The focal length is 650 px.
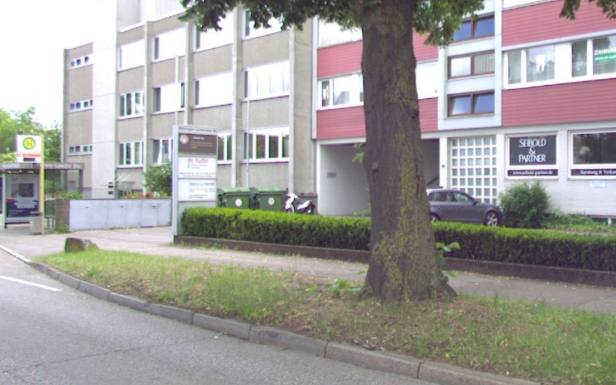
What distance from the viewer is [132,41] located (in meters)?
45.2

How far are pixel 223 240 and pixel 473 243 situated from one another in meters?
7.78

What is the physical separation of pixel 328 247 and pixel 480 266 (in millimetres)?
4134

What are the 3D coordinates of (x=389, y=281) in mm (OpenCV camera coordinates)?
(1357, 1434, 10678)

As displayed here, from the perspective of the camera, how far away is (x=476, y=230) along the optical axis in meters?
11.6

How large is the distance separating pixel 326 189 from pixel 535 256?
22.4m

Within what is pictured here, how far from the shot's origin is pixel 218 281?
9.94m

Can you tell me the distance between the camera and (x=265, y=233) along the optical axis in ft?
51.4

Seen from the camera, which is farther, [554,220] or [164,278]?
[554,220]

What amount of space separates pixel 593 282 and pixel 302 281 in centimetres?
447

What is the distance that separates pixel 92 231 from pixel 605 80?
62.2ft

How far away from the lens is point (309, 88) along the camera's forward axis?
1277 inches

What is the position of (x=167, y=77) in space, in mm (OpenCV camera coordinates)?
(-8517, -6952, 41664)

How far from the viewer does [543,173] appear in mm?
22958

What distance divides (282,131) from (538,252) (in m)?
23.8

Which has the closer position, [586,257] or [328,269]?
[586,257]

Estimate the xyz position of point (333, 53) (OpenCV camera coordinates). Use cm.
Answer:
(129, -656, 3134)

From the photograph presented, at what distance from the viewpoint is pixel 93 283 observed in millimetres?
11302

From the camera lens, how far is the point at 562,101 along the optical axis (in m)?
22.1

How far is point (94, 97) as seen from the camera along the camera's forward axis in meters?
49.0

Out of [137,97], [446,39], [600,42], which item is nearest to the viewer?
[446,39]

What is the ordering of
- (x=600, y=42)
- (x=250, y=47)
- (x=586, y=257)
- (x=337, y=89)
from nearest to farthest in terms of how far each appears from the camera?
(x=586, y=257) → (x=600, y=42) → (x=337, y=89) → (x=250, y=47)

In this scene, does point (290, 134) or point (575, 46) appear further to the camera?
point (290, 134)
